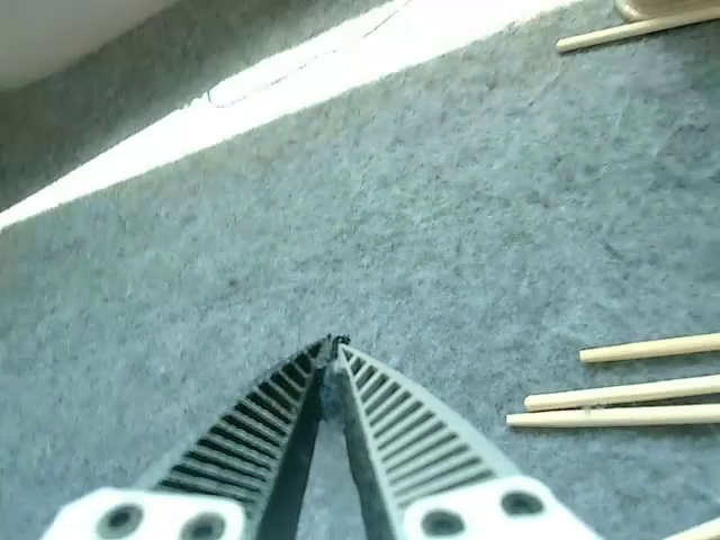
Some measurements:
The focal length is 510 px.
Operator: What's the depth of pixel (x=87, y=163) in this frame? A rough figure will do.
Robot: ~42 cm
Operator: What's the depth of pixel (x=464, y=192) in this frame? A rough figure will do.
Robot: ~25 cm
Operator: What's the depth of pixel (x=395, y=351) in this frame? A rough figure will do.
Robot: ~23 cm
